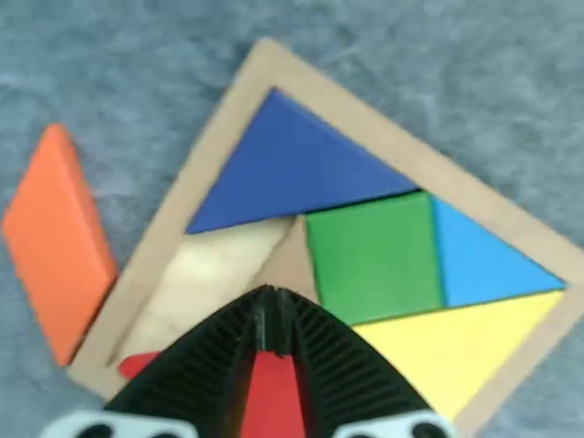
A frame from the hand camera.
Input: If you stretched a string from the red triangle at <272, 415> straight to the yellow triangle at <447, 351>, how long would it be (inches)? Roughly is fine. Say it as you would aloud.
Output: two inches
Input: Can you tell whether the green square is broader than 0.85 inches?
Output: yes
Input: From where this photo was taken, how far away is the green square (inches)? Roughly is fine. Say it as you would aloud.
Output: five inches
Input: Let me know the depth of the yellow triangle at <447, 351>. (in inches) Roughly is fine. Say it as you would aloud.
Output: five inches
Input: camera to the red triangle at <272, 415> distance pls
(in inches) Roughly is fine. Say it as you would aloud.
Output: five inches
